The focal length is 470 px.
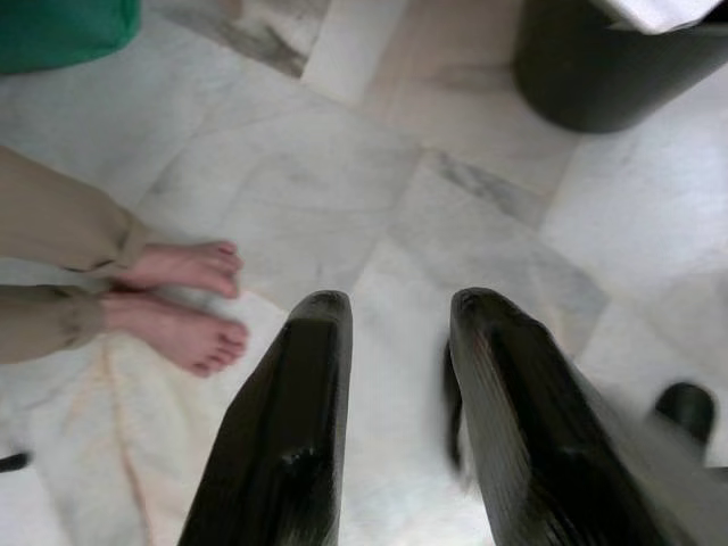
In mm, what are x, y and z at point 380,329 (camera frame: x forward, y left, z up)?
(682, -21, -87)

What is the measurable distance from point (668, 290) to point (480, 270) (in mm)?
261

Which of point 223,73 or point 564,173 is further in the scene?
point 223,73

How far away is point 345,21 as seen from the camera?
0.771 metres

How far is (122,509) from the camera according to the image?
706 mm

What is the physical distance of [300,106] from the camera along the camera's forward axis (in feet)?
2.491

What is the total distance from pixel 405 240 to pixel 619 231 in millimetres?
310

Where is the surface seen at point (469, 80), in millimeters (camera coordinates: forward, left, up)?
(740, -165, 305)

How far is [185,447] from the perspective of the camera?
0.701m

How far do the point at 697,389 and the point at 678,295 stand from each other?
0.129 m

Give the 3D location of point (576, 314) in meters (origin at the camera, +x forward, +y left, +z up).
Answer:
(0.655, -0.299, -0.064)

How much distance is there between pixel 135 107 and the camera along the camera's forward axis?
2.762 feet

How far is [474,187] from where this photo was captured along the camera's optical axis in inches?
27.62

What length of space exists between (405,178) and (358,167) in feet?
0.248

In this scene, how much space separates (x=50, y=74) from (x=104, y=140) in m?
0.182

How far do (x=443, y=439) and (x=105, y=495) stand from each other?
0.529 m

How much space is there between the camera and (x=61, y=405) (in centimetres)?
74.0

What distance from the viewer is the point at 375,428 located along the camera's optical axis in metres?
0.658

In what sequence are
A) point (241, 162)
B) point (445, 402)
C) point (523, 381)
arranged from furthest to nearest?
point (241, 162) > point (445, 402) > point (523, 381)

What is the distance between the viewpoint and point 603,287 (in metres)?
0.656

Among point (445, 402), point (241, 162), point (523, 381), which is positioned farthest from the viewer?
point (241, 162)

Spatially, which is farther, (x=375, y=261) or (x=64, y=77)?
(x=64, y=77)

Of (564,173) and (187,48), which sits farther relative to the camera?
(187,48)
